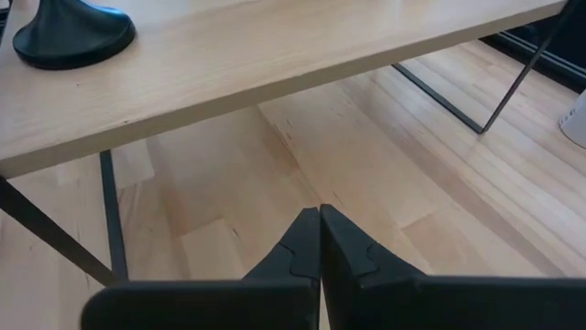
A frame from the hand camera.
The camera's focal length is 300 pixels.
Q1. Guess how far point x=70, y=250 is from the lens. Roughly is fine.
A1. It's 18 cm away.

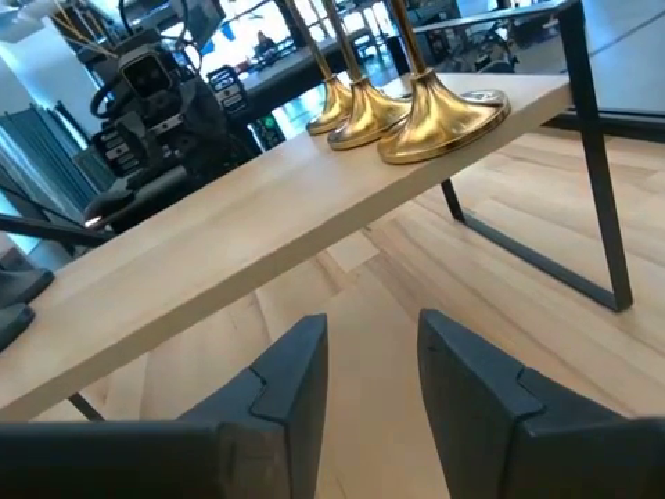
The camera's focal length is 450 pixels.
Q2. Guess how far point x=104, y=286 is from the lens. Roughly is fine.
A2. It's 27 cm away.

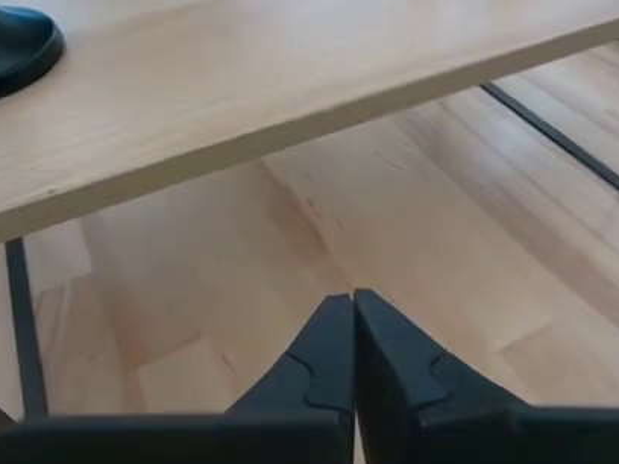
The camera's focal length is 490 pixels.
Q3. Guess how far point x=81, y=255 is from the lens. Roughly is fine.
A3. It's 32 cm away.

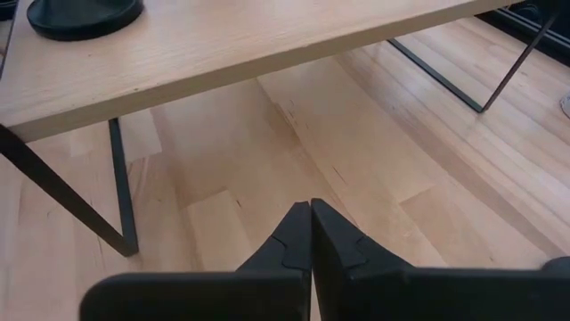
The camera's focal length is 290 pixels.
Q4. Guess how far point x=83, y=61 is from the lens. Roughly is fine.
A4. It's 16 cm away.

